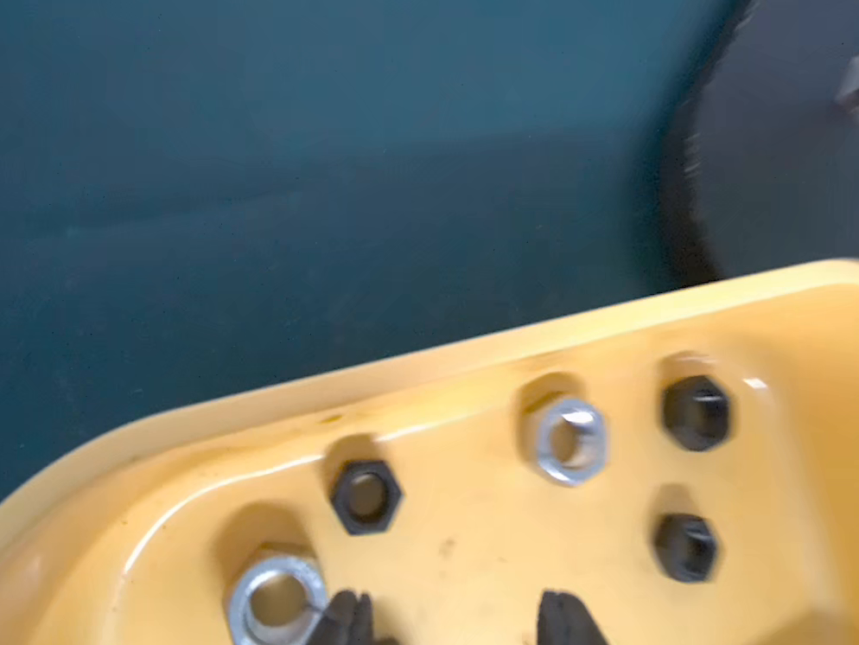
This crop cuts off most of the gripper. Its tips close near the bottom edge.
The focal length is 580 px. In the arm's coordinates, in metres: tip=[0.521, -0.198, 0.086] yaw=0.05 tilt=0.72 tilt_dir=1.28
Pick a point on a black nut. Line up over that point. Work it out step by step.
Black nut: at (365, 496)
Going straight down, the gripper lands at: (386, 547)
Gap right in the image ≈ -0.006 m
Gap up in the image ≈ 0.012 m
Image right, in the arm's axes = (cos(yaw), sin(yaw)) = (cos(0.05), sin(0.05)) = (0.999, 0.050)
Image up, in the arm's axes = (-sin(yaw), cos(yaw)) = (-0.050, 0.999)
Move = gap right × image right + gap up × image up = -0.006 × (0.999, 0.050) + 0.012 × (-0.050, 0.999) = (-0.007, 0.012) m
Goal = tip + move = (0.521, -0.198) + (-0.007, 0.012) = (0.514, -0.186) m
Length of the move = √((-0.007)² + 0.012²) = 0.014 m
Lined up before the move (within 0.02 m)? 0.014 < 0.02, so yes
